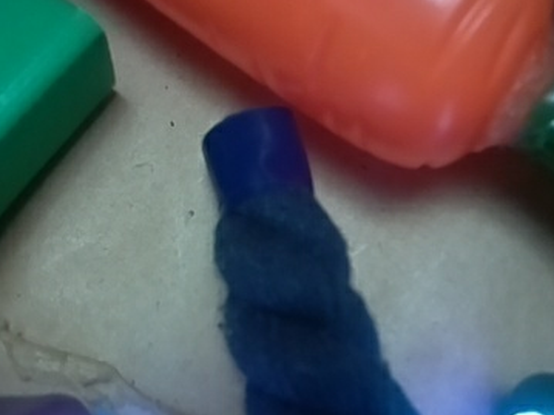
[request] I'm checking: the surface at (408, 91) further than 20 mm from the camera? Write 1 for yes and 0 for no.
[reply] 1
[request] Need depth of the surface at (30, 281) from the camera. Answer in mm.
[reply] 67 mm
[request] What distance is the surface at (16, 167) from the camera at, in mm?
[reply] 61 mm
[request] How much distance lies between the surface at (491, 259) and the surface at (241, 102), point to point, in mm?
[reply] 41 mm
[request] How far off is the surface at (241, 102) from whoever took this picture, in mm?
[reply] 75 mm
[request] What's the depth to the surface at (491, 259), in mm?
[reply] 67 mm
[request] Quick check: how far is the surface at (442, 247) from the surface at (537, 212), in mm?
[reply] 14 mm
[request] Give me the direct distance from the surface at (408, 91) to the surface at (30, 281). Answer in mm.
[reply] 54 mm
